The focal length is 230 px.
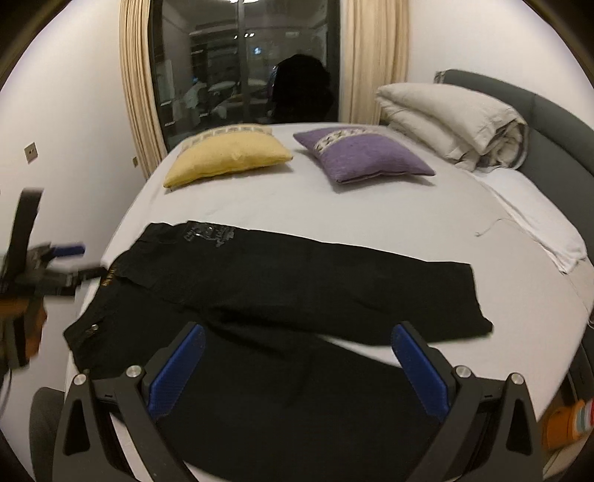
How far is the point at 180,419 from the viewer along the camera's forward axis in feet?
0.663

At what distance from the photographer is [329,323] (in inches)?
12.32

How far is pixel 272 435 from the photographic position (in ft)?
0.663

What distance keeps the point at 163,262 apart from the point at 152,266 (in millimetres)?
25

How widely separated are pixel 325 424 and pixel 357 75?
2687 millimetres

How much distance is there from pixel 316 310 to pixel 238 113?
9.916 ft

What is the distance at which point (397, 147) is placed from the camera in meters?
0.688

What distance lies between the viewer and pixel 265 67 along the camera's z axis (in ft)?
6.694

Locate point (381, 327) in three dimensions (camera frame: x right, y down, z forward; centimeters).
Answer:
(12.6, 10.4, 31.2)

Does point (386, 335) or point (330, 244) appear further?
point (330, 244)

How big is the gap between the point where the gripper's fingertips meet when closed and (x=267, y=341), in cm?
18.7

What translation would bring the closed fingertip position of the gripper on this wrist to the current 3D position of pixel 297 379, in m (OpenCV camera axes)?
(0.001, 0.117, 0.128)

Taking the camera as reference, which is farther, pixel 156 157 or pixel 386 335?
pixel 156 157

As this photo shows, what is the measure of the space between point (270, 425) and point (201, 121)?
11.051ft

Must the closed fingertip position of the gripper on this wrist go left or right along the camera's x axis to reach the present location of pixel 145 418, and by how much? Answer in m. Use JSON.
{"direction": "left", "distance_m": 0.047}

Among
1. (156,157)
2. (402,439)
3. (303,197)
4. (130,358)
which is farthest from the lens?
(156,157)

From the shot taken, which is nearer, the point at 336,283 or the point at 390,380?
the point at 390,380

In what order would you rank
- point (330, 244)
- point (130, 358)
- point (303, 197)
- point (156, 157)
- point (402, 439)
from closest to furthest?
point (402, 439)
point (130, 358)
point (330, 244)
point (303, 197)
point (156, 157)

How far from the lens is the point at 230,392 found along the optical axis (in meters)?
0.238

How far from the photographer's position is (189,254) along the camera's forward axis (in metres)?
0.406

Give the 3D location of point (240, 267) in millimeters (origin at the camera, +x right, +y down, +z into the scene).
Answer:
(-95, 16, 381)

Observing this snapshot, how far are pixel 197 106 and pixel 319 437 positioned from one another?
11.445 ft

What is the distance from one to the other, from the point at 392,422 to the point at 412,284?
0.242 meters

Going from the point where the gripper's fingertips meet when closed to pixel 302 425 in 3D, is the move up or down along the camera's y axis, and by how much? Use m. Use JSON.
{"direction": "down", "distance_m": 0.158}

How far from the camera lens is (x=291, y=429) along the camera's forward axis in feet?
0.682

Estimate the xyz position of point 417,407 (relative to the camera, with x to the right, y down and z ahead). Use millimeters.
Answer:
(156, 192, 215)

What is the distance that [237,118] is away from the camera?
2.531 m
